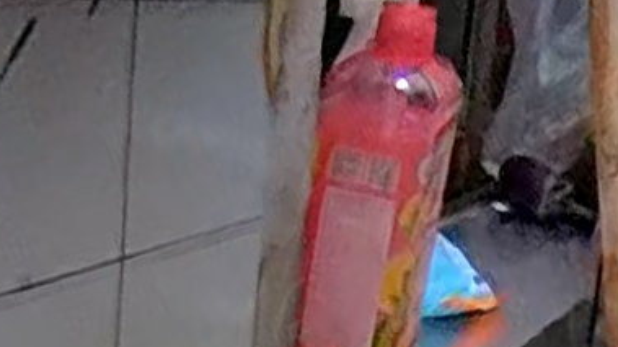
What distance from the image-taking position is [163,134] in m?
0.38

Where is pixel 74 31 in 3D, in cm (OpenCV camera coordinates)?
(-7.2, -4.3, 33.2)

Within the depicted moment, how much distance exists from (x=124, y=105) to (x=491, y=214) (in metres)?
0.84

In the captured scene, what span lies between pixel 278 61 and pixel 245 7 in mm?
36

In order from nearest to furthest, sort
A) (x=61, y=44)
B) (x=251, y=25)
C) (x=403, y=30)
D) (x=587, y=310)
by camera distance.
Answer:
(x=61, y=44)
(x=251, y=25)
(x=403, y=30)
(x=587, y=310)

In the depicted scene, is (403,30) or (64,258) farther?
(403,30)

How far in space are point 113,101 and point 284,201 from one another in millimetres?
131

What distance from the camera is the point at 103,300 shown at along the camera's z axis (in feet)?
1.23

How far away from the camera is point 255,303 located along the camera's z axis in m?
0.46

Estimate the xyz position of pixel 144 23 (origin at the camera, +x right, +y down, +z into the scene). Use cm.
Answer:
(-5.4, -4.9, 35.4)

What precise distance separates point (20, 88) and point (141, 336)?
0.12 m

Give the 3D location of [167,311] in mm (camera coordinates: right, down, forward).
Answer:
(-53, 52, 407)

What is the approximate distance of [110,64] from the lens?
0.35m

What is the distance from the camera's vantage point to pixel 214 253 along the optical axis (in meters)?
0.43

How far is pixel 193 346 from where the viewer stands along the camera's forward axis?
425 millimetres

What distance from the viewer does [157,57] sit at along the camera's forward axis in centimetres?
36.7

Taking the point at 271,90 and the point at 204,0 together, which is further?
the point at 271,90

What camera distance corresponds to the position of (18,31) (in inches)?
12.30

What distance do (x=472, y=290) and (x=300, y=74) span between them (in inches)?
16.28

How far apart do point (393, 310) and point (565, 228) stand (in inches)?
22.13

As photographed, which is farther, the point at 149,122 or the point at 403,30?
the point at 403,30

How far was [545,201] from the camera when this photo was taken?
1.14 metres

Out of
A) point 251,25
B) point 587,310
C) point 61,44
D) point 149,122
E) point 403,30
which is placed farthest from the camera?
point 587,310
